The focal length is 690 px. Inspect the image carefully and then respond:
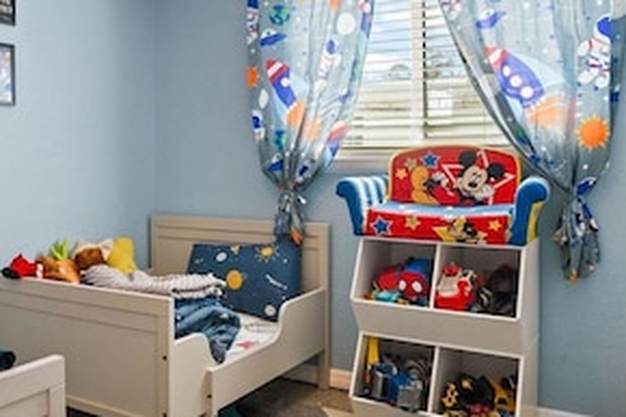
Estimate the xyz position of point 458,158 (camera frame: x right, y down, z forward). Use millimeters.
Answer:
(572, -209, 3020)

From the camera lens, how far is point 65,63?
3.18 m

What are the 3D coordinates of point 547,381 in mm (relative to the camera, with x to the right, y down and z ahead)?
(936, 713, 3169)

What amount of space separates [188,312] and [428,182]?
45.3 inches

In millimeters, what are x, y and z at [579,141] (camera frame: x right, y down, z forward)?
(1003, -267, 2958)

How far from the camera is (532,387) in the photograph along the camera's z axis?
9.53ft

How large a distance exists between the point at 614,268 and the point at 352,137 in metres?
1.21

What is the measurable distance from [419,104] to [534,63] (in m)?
0.52

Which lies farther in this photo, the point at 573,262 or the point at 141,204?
the point at 141,204

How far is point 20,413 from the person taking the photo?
144 cm

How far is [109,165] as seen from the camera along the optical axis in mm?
3503

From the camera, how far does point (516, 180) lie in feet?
9.67

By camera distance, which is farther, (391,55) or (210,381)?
(391,55)

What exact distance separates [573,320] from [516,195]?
0.67 metres

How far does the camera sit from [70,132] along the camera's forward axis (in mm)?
3225

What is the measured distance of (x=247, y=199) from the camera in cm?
364

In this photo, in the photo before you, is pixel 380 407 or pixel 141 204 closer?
pixel 380 407

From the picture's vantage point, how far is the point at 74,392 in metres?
2.50

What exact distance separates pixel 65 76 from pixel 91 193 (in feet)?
1.99

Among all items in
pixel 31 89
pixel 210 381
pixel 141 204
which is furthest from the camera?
pixel 141 204

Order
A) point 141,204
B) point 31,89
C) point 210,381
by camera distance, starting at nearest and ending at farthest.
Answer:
point 210,381 < point 31,89 < point 141,204

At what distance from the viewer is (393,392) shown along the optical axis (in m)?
2.86

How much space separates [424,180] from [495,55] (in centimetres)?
59
